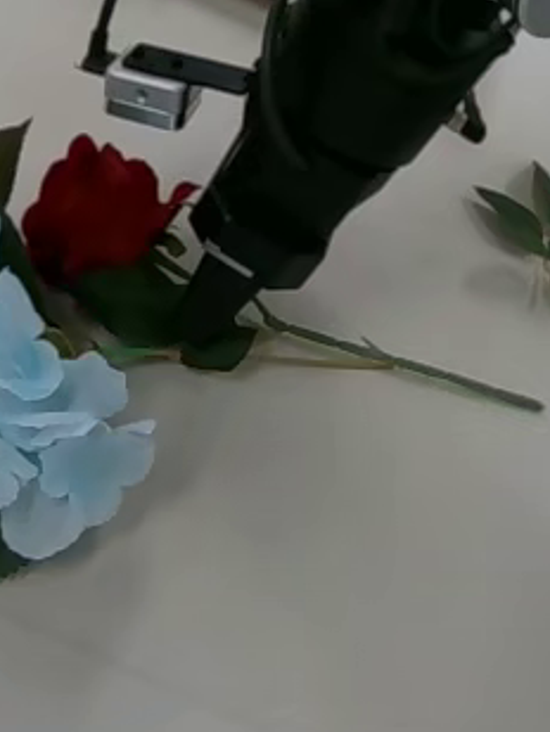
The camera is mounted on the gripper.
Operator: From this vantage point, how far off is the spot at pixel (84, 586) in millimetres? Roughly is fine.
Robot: 409 millimetres
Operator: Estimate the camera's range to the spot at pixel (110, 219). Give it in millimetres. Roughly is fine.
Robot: 443 millimetres
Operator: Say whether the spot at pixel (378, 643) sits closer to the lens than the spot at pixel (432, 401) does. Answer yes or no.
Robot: yes
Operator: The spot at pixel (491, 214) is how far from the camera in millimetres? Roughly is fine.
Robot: 653 millimetres
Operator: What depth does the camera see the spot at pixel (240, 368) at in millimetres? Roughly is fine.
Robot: 503 millimetres
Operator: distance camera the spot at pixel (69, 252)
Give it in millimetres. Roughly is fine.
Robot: 449 millimetres
